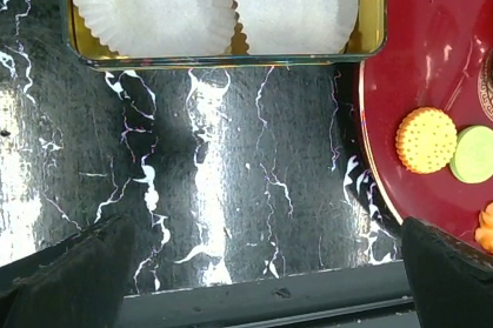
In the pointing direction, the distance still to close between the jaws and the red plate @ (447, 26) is 214 mm.
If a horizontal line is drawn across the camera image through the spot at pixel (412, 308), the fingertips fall above it.
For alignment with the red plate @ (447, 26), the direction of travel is right.
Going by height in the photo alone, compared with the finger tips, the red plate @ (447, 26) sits higher.
